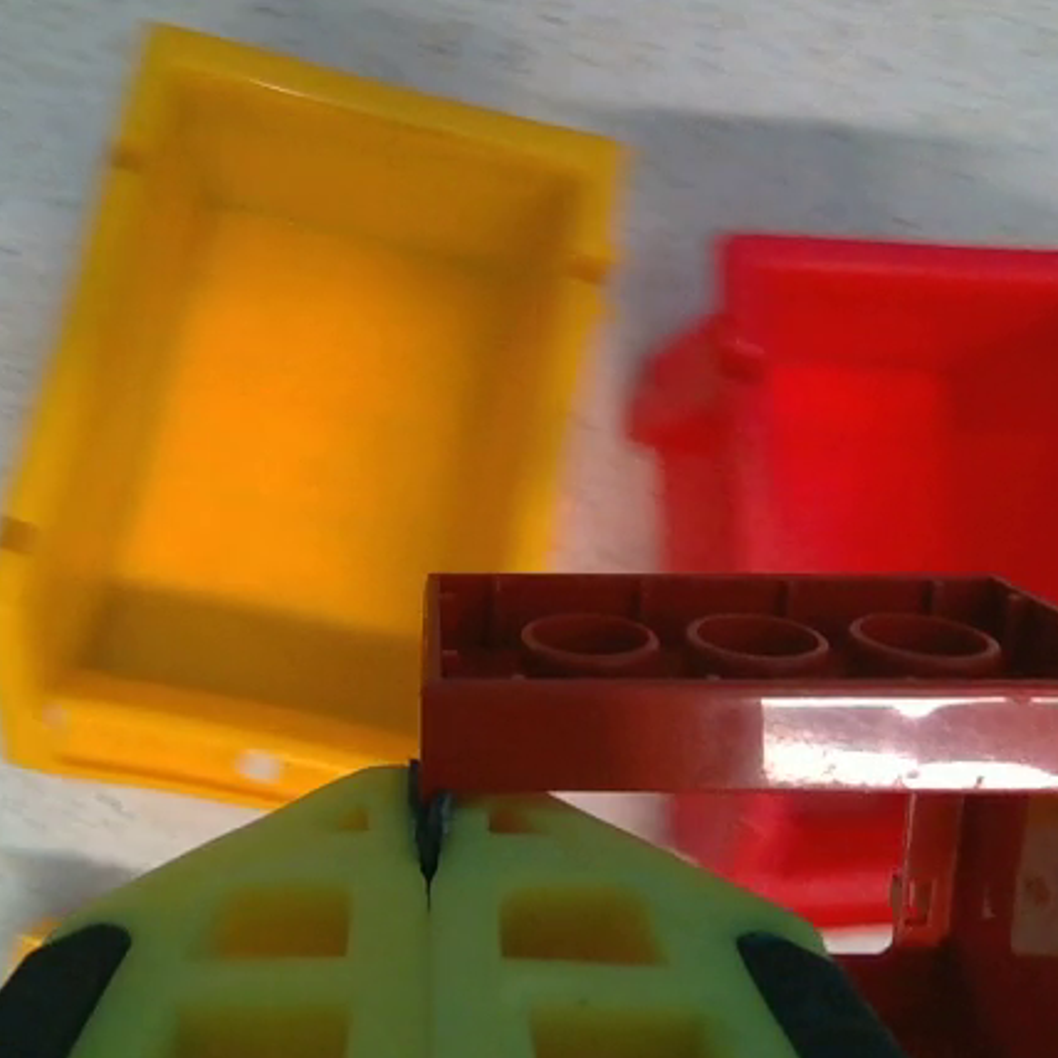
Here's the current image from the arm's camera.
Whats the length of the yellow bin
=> 179 mm
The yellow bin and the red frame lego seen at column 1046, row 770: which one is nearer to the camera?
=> the red frame lego
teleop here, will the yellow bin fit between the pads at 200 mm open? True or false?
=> true
